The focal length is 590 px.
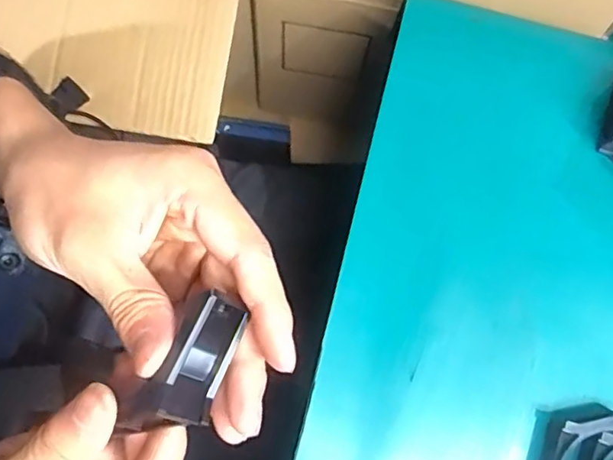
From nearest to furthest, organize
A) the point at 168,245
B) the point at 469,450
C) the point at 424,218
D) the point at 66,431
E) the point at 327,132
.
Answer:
the point at 66,431, the point at 168,245, the point at 469,450, the point at 424,218, the point at 327,132

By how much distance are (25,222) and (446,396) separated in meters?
0.290

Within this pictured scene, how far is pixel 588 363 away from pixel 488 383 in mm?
68

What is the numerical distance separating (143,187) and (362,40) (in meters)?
0.423

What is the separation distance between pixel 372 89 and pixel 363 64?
1.23 inches

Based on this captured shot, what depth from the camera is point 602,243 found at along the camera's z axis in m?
0.421

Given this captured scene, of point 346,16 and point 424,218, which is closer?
point 424,218

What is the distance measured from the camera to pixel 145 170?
21.7 cm

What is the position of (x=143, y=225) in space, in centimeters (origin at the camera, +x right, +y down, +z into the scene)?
(-6.1, -0.2, 21.9)

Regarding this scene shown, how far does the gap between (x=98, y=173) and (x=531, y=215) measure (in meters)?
0.319

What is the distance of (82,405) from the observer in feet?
0.630

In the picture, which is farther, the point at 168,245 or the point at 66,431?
the point at 168,245

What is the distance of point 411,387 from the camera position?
39.4cm

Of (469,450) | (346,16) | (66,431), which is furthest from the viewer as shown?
(346,16)

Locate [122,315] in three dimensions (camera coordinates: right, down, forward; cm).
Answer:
(-6.5, 3.0, 20.3)

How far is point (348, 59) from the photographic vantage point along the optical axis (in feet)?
2.019

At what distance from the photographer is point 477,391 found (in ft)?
1.290

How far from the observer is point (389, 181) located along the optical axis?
43.6 cm

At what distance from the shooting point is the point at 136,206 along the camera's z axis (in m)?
0.214

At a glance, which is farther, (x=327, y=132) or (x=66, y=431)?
(x=327, y=132)

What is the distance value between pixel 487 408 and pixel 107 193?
29.2cm

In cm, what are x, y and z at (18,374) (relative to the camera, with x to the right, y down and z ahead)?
(-19.8, 9.9, 39.1)

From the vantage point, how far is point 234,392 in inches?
7.90
